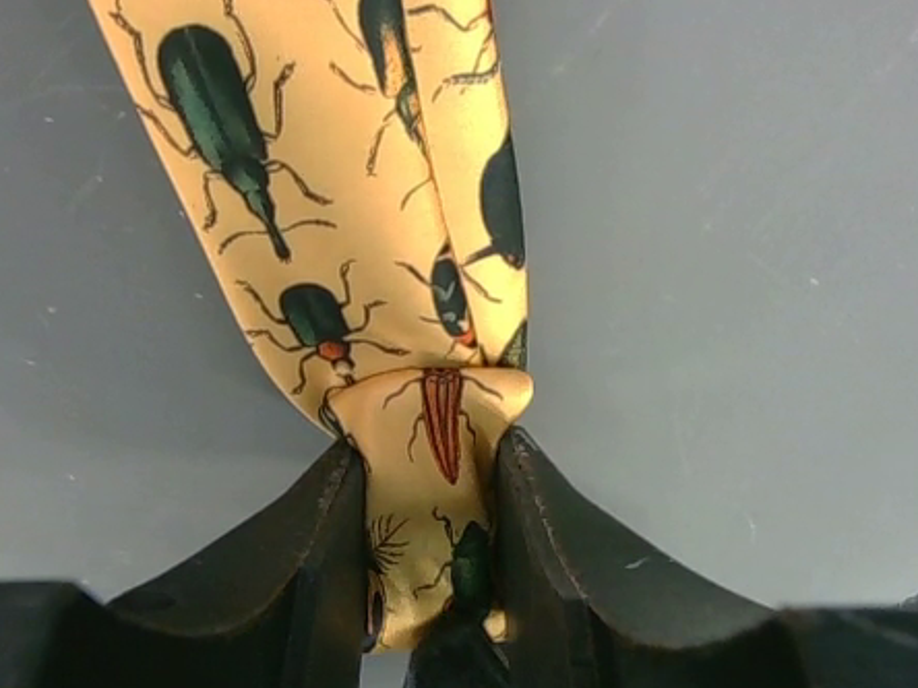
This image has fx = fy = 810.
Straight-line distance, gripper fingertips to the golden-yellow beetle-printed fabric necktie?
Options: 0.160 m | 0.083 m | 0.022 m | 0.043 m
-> 0.083 m
